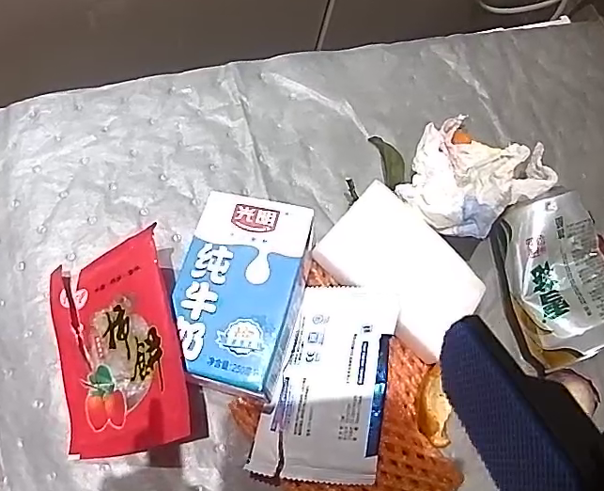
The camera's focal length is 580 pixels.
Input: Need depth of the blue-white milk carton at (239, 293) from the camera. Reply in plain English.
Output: The depth of the blue-white milk carton at (239, 293) is 0.305 m.
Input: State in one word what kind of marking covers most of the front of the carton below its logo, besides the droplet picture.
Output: Writing
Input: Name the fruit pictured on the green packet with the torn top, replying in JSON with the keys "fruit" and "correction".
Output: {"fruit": "persimmon", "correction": "The packet is red, not green."}
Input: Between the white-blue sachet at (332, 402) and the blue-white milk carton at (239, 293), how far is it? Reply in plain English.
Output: The distance separating the blue-white milk carton at (239, 293) and the white-blue sachet at (332, 402) is roughly 0.078 m.
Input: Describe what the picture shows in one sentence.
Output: Assorted rubbish, including a drink carton, opened wrappers, a crushed can, a crumpled tissue and a white block, lies on a grey sheet around some orange netting.
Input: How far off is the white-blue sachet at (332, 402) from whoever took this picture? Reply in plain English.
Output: From the viewpoint of this photo, the white-blue sachet at (332, 402) is 0.305 m away.
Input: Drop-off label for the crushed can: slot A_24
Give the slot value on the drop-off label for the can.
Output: Slot A_24
